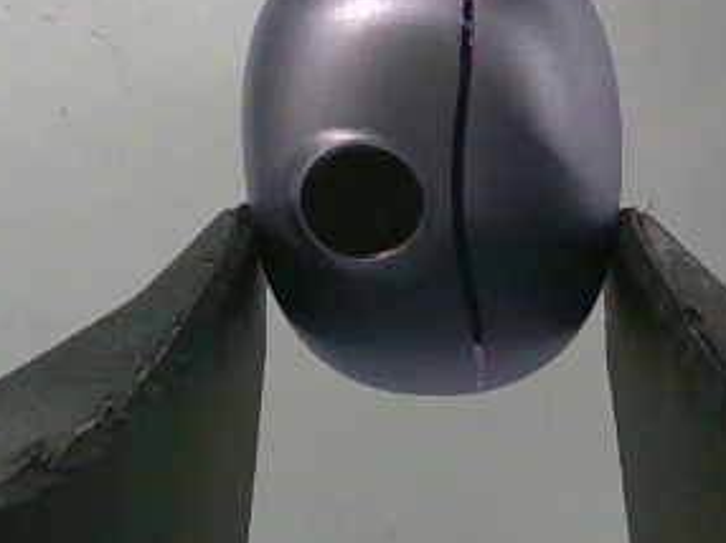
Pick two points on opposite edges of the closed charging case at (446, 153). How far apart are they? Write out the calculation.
True size ≈ 4.6 cm
Edges: (244, 153), (620, 153)
Size in pixels = 620 − 244 = 376 px
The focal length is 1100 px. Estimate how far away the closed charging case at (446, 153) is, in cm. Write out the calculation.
Distance from the camera = focal length × true size ÷ size in pixels = 1100 × 4.6 ÷ 376 = 13.5 cm
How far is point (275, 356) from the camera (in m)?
0.42
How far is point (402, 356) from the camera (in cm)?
13.7
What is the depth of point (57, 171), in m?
0.41
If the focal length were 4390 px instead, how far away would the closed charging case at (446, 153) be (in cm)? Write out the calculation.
Distance from the camera = focal length × true size ÷ size in pixels = 4390 × 4.6 ÷ 376 = 53.7 cm
